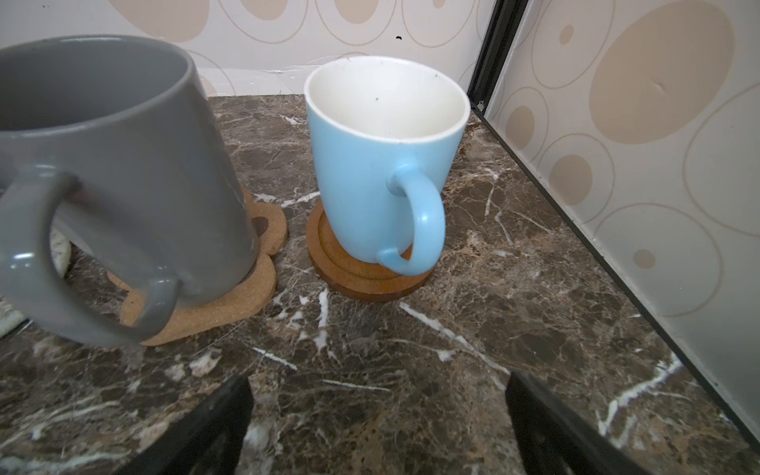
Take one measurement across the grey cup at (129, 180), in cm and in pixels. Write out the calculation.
Physical size ≈ 12.9 cm
Opposite edges: (129, 37), (129, 342)
Size in pixels = 342 - 37 = 305 px
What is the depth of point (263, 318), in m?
0.174
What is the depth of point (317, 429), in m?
0.141
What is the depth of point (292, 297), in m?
0.184
